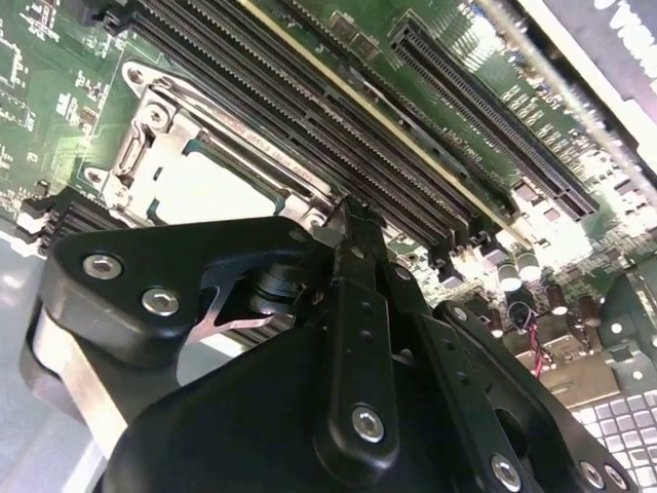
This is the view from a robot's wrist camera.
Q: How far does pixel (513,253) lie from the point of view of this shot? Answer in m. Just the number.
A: 0.165
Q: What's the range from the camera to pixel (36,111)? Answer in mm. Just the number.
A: 155
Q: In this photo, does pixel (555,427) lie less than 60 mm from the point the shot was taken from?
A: no
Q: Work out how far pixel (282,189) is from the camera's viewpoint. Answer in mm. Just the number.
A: 157
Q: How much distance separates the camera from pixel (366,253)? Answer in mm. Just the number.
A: 125
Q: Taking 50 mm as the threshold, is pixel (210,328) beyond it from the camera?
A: yes
